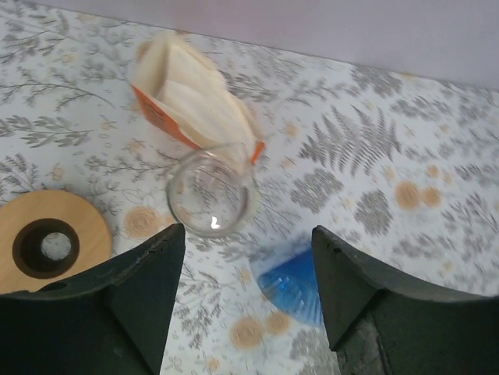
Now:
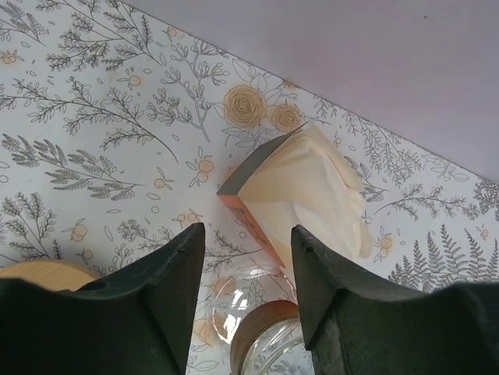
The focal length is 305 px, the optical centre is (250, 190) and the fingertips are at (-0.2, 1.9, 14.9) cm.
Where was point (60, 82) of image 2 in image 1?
[12, 72]
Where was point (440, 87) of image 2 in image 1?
out of view
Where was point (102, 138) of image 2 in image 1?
[54, 104]
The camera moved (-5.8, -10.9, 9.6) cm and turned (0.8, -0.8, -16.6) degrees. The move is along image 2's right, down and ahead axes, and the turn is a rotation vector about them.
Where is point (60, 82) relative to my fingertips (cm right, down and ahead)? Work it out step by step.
Same point in image 1: (12, 72)
Lens distortion: small
Corrected for the turn = (12, 72) rotated by (-0.8, 0.8, 16.6) degrees = (62, 17)
Parallax in y = 17 − 82 = -65 px
Pixels from centre = 17 − 190 = -173 px
Depth = (focal length × move down − pixels from centre × move ahead) / parallax = (305 × (-10.9) − (-173) × 9.6) / (-65) = (-3324.5 − (-1660.8)) / (-65) = -1663.7 / (-65) = 25.6 cm
Right of the camera ≈ -16.2 cm
Down from the camera ≈ -9.1 cm
From the fingertips = (right, down, depth) − fingertips = (-16.2, -9.1, 25.6) − (-0.2, 1.9, 14.9) = (-16.0, -11.0, 10.7) cm
Would closing now pinch that exact spot? no
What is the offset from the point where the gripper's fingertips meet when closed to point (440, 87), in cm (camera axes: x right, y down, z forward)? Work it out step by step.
Same point in image 1: out of view, so can't triangulate
Estimated depth ≈ 21.7 cm
Right of the camera ≈ 13.7 cm
Down from the camera ≈ -7.4 cm
From the fingertips = (right, down, depth) − fingertips = (13.7, -7.4, 21.7) − (-0.2, 1.9, 14.9) = (13.9, -9.3, 6.8) cm
Would closing now pinch that exact spot? no
